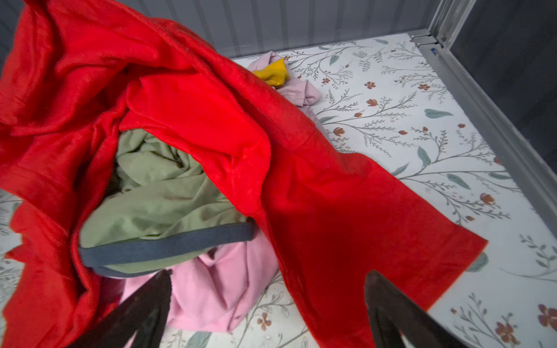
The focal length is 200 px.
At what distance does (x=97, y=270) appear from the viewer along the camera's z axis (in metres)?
0.17

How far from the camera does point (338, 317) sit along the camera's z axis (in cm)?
16.5

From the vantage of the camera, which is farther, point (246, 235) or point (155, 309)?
point (246, 235)

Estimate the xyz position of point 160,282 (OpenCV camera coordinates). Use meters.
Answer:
(-0.046, 0.045, 0.082)

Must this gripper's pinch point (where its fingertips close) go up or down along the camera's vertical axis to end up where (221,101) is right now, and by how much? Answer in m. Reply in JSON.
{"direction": "up", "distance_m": 0.107}

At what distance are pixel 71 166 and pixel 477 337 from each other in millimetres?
354

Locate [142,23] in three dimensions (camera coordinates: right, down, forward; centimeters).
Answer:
(-8.6, -9.3, 13.3)

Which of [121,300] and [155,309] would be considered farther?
[121,300]

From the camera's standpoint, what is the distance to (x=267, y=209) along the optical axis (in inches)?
7.18

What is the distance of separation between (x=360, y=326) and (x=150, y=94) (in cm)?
26.1

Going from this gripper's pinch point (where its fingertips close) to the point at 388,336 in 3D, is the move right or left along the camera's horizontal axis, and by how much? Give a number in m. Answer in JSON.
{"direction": "right", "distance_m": 0.051}

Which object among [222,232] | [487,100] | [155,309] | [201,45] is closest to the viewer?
[155,309]

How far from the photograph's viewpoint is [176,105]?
17.7cm

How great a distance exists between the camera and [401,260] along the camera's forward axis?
0.596 ft

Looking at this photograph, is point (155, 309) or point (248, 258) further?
point (248, 258)

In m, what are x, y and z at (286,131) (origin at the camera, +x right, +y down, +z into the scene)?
(0.016, -0.031, 0.171)

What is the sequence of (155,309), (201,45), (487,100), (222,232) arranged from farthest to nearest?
(487,100) → (222,232) → (201,45) → (155,309)

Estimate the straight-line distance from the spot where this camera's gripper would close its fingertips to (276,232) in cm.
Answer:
9.1

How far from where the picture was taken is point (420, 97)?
11.19 inches

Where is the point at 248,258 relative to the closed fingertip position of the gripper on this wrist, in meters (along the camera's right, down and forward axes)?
(-0.018, 0.028, 0.090)

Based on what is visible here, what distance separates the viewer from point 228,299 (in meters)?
0.17

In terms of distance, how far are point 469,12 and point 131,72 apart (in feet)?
1.79

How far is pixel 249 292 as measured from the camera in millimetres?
176

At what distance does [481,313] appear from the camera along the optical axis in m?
0.16

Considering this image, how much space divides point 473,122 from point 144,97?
1.266 ft

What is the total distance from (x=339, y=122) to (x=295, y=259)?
0.19 meters

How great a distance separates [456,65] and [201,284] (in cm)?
50.3
